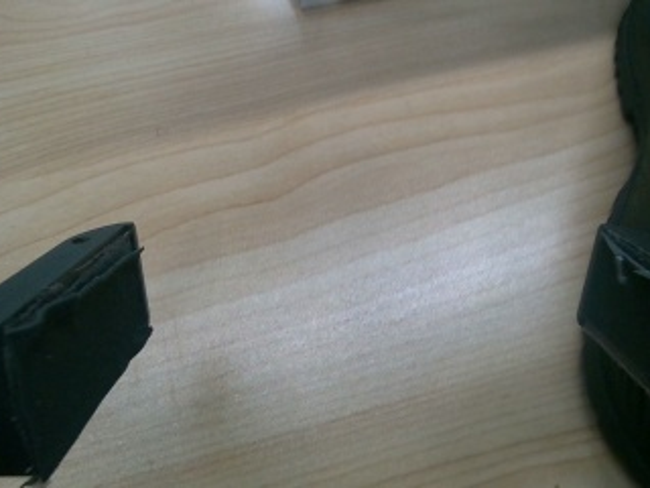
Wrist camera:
more distant: the spot at pixel column 415, row 444 or the spot at pixel column 321, row 127: spot at pixel column 321, row 127
the spot at pixel column 66, row 259 depth from viewpoint (inches): 2.9
camera-to-spot at pixel column 423, row 448 distance (inches): 4.5
viewer distance to the spot at pixel column 395, row 259 (inches): 5.4
depth of the spot at pixel column 366, row 149 (inches): 6.2
the spot at pixel column 445, row 159 distance from viewpoint (inches): 6.1
